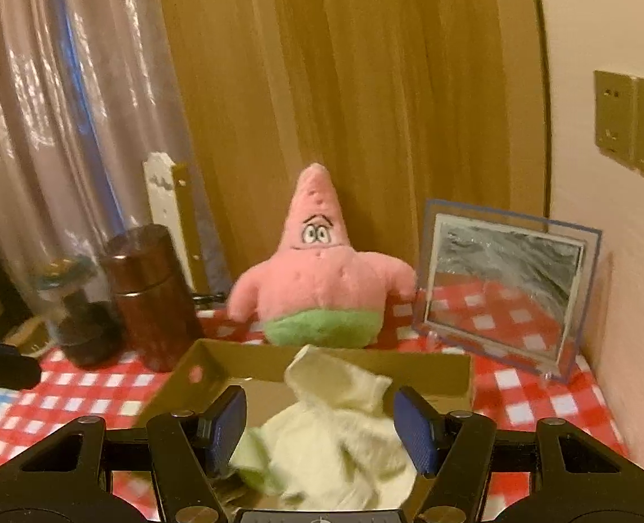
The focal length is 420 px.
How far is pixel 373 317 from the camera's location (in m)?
0.51

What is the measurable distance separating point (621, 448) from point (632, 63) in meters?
0.37

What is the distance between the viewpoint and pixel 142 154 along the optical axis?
149.7cm

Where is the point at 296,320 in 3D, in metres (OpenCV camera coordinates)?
(-0.030, 0.070, 0.498)

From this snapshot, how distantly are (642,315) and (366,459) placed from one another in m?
0.30

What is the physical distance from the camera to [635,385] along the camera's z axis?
326 millimetres

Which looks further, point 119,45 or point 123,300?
point 119,45

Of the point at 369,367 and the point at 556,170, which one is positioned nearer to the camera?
the point at 369,367

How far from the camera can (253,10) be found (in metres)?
0.48

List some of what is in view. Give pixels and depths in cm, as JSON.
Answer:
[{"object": "towel", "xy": [337, 428], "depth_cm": 34.1}, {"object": "box", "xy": [433, 372], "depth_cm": 43.0}]

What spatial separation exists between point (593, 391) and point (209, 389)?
1.552 ft

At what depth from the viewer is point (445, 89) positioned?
508 mm

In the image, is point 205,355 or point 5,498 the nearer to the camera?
point 5,498

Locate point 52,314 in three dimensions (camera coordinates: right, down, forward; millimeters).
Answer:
(-426, 76, 563)

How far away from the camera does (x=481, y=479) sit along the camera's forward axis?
6.3 centimetres

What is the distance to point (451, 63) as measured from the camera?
49.0cm

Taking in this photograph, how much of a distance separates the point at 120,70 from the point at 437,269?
143.1 cm

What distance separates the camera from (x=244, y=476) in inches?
14.16
